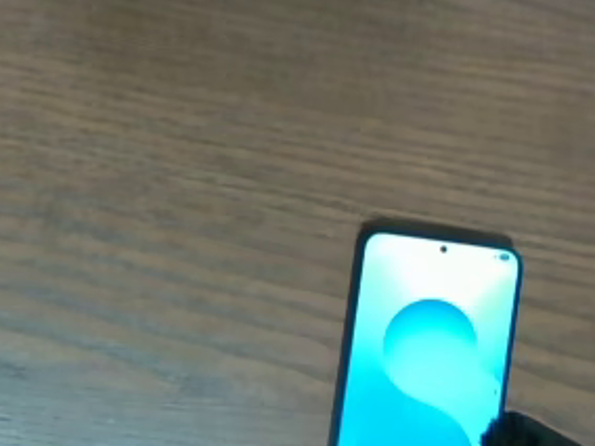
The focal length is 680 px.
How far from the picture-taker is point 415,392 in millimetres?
320

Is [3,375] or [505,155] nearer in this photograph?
[3,375]

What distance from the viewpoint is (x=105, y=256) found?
0.951 feet

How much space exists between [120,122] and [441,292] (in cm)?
16.2

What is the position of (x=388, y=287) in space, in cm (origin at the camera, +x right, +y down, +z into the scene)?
(3.9, 2.9, 31.7)

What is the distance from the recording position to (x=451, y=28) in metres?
0.333

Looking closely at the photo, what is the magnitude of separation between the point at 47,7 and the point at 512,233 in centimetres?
23.6

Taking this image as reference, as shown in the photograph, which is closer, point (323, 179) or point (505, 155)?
point (323, 179)

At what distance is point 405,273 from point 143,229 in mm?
118

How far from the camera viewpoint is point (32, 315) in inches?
11.06

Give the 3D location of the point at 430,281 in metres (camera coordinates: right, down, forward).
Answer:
(0.057, 0.026, 0.321)

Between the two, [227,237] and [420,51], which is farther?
[420,51]

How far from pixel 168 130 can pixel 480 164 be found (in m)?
0.146

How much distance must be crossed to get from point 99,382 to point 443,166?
18.4 cm

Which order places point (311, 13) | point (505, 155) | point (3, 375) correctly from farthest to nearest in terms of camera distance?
point (505, 155), point (311, 13), point (3, 375)

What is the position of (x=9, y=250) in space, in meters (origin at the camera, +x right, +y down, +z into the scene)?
(-0.124, 0.012, 0.278)

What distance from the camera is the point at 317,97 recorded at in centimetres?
31.6

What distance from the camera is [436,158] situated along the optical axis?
331 mm

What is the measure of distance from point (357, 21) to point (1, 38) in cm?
16.0

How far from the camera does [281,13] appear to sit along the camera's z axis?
31.1cm

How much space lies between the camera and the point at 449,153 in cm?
33.3

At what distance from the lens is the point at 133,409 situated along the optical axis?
0.293m

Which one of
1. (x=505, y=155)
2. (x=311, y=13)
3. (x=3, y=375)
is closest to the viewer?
(x=3, y=375)
